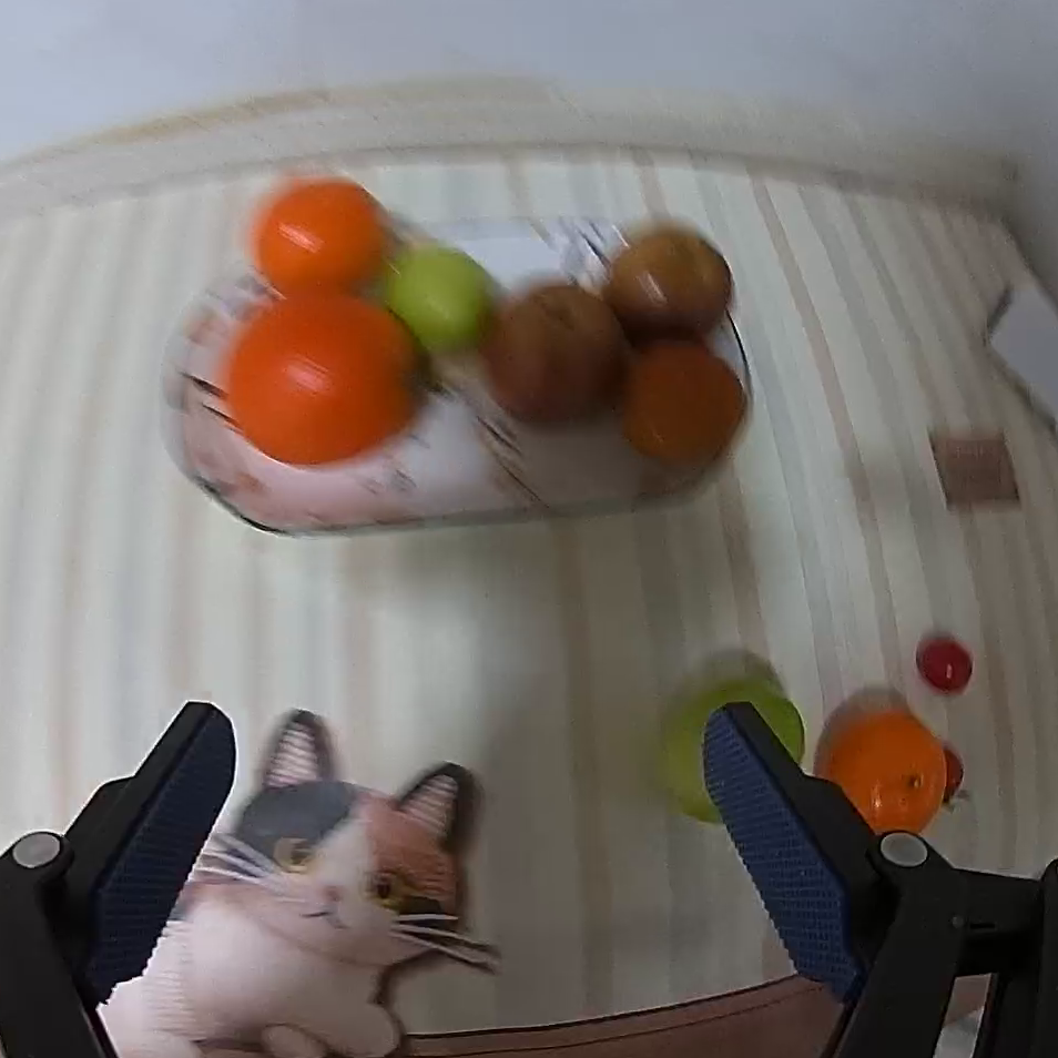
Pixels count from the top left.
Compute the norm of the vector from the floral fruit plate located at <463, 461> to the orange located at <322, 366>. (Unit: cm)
8.6
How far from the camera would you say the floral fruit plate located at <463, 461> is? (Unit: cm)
31.0
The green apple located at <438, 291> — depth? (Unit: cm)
27.9
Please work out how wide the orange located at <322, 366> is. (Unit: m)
0.074
